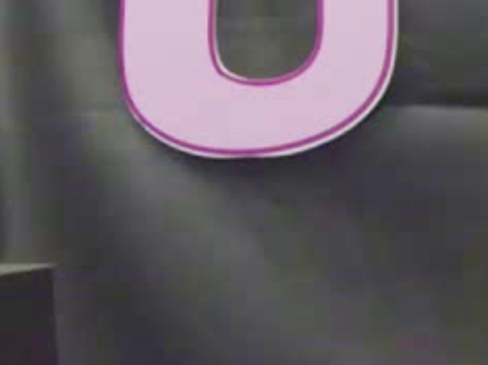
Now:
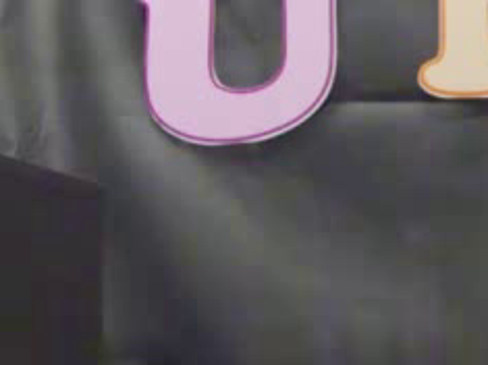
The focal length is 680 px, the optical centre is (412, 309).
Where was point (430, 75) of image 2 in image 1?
out of view
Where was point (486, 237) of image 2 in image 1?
out of view
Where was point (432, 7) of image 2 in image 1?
out of view
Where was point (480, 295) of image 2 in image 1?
out of view
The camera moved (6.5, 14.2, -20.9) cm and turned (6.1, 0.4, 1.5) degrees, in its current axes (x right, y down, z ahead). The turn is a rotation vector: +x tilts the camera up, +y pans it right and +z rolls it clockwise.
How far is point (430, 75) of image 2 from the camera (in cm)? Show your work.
In image 1: out of view, so can't triangulate
Depth by eye: about 70.9 cm
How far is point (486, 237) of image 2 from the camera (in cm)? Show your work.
In image 1: out of view, so can't triangulate
Depth by eye: about 74.6 cm
